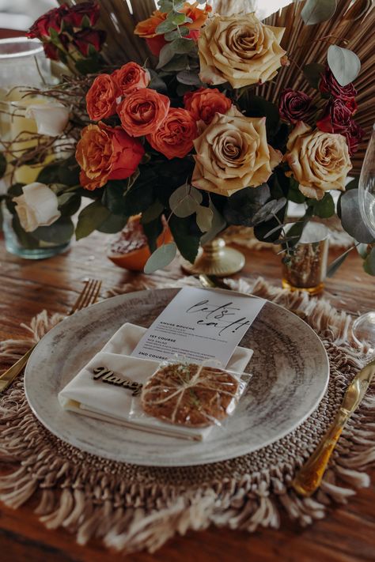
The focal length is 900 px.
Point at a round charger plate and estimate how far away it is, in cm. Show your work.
Location: (250, 421)
Opposite edges: (24, 383), (326, 386)
Span in the image = √((326 - 24)² + (386 - 383)²) = 302 px
Physical span ≈ 31.3 cm
Distance from the camera = focal length · physical span / span in the image = 900 · 31.3 / 302 = 93.3 cm
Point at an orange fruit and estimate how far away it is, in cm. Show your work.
Location: (134, 246)
Opposite edges: (111, 261), (167, 226)
Span in the image = √((167 - 111)² + (261 - 226)²) = 66 px
Physical span ≈ 9.2 cm
Distance from the camera = focal length · physical span / span in the image = 900 · 9.2 / 66 = 125.5 cm
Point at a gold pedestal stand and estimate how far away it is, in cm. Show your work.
Location: (215, 260)
Opposite edges: (181, 264), (244, 256)
Span in the image = √((244 - 181)² + (264 - 256)²) = 64 px
Physical span ≈ 8.9 cm
Distance from the camera = focal length · physical span / span in the image = 900 · 8.9 / 64 = 125.2 cm
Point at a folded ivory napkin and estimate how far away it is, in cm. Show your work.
Location: (126, 386)
Opposite edges: (58, 394), (244, 370)
Span in the image = √((244 - 58)² + (394 - 370)²) = 188 px
Physical span ≈ 19.1 cm
Distance from the camera = focal length · physical span / span in the image = 900 · 19.1 / 188 = 91.4 cm
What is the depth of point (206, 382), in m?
0.900
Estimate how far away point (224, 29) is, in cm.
97.5
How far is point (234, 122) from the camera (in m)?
0.993
